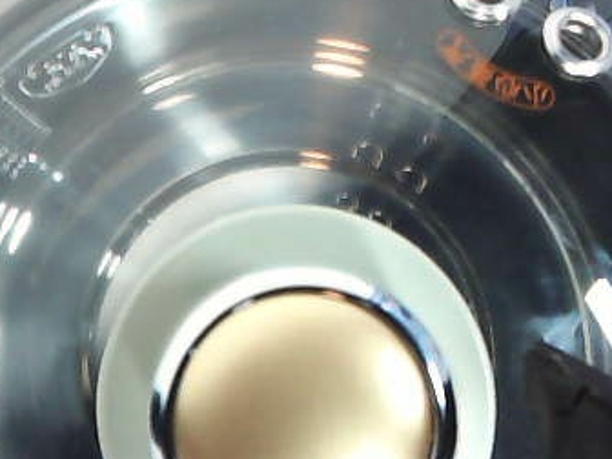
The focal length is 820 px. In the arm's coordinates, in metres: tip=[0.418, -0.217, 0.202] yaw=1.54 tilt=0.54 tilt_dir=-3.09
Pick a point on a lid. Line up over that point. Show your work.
Lid: at (254, 226)
Where the gripper would land: (248, 374)
Gap right in the image ≈ 0.001 m
Gap up in the image ≈ 0.024 m
Image right, in the arm's axes = (cos(yaw), sin(yaw)) = (cos(1.54), sin(1.54)) = (0.031, 1.000)
Image up, in the arm's axes = (-sin(yaw), cos(yaw)) = (-1.000, 0.031)
Move = gap right × image right + gap up × image up = 0.001 × (0.031, 1.000) + 0.024 × (-1.000, 0.031) = (-0.024, 0.002) m
Target = tip + move = (0.418, -0.217) + (-0.024, 0.002) = (0.394, -0.215) m
Distance to move = √((-0.024)² + 0.002²) = 0.024 m
Lined up already (within 0.02 m)? 0.024 ≥ 0.02, so no
